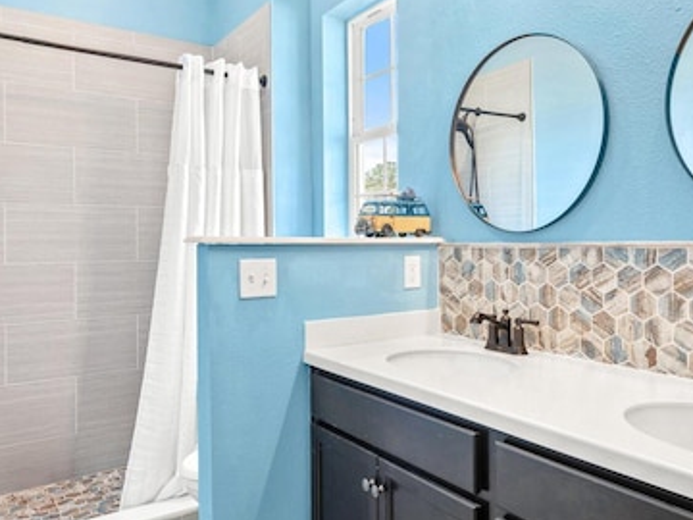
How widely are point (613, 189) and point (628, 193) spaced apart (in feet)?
0.15

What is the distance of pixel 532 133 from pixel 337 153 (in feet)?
4.30

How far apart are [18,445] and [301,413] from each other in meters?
1.95

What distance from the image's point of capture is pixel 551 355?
157 centimetres

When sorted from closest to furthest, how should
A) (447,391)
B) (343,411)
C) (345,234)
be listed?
1. (447,391)
2. (343,411)
3. (345,234)

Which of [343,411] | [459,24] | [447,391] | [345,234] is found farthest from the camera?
[345,234]

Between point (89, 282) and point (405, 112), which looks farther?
point (89, 282)

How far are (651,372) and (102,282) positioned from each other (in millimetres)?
2728

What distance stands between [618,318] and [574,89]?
0.64 meters

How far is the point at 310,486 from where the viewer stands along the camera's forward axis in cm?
178

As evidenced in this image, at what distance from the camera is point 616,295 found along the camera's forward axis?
1.40 meters

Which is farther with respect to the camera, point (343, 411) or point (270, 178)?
point (270, 178)

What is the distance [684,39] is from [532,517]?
1.10 metres

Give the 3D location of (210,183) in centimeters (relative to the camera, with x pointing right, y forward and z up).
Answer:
(-64, 282, 37)

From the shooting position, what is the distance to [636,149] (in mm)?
1356

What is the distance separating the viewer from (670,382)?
4.07 ft

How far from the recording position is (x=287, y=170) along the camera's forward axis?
2849mm

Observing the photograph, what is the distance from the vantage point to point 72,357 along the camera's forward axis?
10.2 feet

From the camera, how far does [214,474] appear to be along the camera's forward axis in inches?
65.4

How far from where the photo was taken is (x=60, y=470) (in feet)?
10.1

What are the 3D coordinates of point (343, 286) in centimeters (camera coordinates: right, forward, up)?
(0, 181, -8)

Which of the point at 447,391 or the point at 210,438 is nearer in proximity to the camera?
the point at 447,391

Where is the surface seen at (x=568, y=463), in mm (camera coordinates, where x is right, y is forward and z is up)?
(389, 955, -351)
